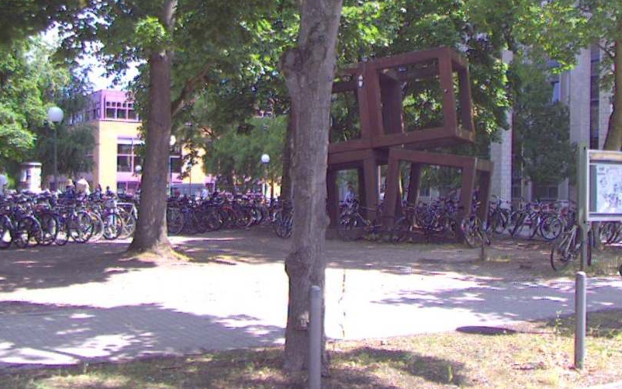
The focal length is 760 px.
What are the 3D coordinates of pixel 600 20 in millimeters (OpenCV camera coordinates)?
(5475, -3179, 14865)

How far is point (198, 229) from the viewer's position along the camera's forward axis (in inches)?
823

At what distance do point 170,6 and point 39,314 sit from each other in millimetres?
5402

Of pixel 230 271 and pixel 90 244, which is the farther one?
pixel 90 244

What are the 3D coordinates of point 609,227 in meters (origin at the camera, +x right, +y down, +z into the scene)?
(8.01, 0.85, 21.19)

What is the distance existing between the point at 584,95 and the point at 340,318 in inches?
1303

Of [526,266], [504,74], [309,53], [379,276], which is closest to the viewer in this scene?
[309,53]

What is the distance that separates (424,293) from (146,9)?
556 cm

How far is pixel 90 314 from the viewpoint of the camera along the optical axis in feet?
25.6

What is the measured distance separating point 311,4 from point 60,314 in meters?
4.07

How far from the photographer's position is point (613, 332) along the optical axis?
773cm

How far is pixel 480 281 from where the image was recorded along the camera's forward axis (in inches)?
449

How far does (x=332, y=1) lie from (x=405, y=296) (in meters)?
4.97

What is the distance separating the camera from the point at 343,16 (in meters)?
13.2

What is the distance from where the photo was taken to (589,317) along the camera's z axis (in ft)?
28.5

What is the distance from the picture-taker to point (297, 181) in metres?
5.85

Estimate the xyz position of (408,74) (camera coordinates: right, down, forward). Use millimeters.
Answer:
(3307, -3931, 26421)

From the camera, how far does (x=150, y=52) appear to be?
1260cm

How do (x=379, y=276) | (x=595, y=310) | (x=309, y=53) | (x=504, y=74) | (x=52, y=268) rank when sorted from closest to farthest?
(x=309, y=53) < (x=595, y=310) < (x=52, y=268) < (x=379, y=276) < (x=504, y=74)

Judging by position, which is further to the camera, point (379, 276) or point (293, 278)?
point (379, 276)

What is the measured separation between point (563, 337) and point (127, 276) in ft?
19.4

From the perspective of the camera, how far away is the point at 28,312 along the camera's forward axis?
764 cm
